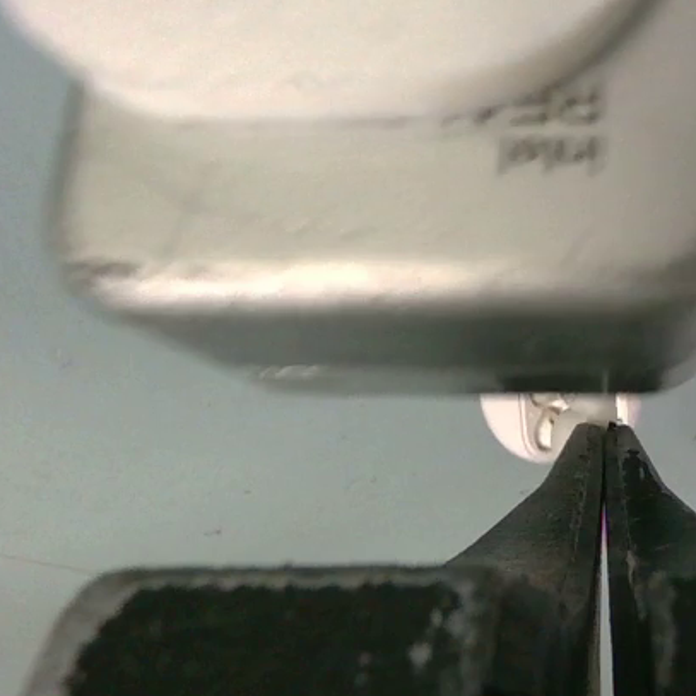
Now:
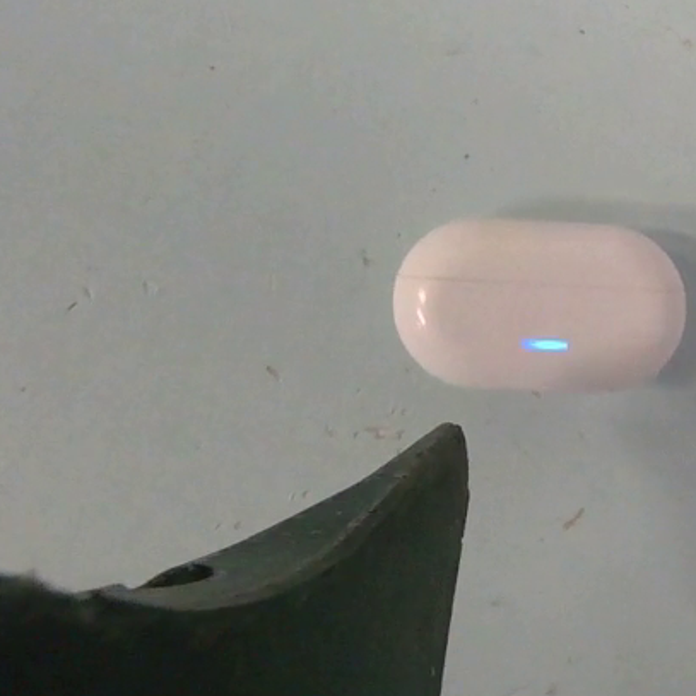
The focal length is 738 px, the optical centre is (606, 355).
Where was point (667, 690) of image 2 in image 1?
[433, 475]
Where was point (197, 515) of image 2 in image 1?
[190, 399]
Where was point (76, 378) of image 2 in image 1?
[125, 333]
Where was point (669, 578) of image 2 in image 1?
[431, 419]
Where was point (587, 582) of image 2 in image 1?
[390, 423]
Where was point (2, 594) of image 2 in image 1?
on the gripper
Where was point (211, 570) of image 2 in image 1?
on the gripper
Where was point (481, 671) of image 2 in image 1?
[339, 470]
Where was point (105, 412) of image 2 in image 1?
[140, 349]
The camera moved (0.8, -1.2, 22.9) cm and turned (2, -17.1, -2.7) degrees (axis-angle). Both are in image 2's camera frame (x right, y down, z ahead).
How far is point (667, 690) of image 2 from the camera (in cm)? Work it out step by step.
Match in image 1: (433, 475)
Lens distortion: small
Corrected for the turn = (433, 475) rotated by (-2, 17.1, 2.7) degrees = (650, 495)
Disparity in y = 495 - 690 = -195 px
Pixels from centre = 495 - 355 = 140 px
Depth = (focal length * move down - pixels from centre * move ahead) / disparity = (738 * (-1.2) - 140 * 22.9) / (-195) = (-885.6 - 3206) / (-195) = -4091.6 / (-195) = 21.0 cm
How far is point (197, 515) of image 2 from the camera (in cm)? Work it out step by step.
Match in image 1: (190, 399)
Lens distortion: small
Corrected for the turn = (190, 399) rotated by (-2, 17.1, 2.7) degrees = (442, 406)
Disparity in x = 442 - 197 = 245 px
Pixels from centre = 442 - 606 = -164 px
Depth = (focal length * move right - pixels from centre * move ahead) / disparity = (738 * 0.8 - (-164) * 22.9) / 245 = (590.4 - (-3755.6)) / 245 = 4346 / 245 = 17.7 cm
